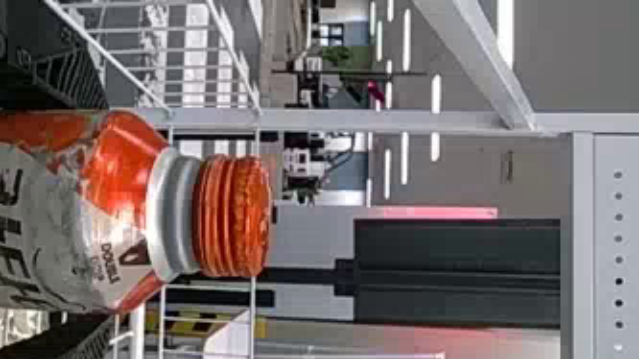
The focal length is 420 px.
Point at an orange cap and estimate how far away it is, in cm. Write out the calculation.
Pixel: (235, 217)
Opposite edges: (231, 156), (231, 275)
Apparent size = 275 - 156 = 119 px
Physical size ≈ 3.6 cm
Depth = focal length × physical size / apparent size = 420 × 3.6 / 119 = 12.7 cm
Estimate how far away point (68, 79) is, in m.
0.144
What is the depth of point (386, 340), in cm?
191.2
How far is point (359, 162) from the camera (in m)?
7.642
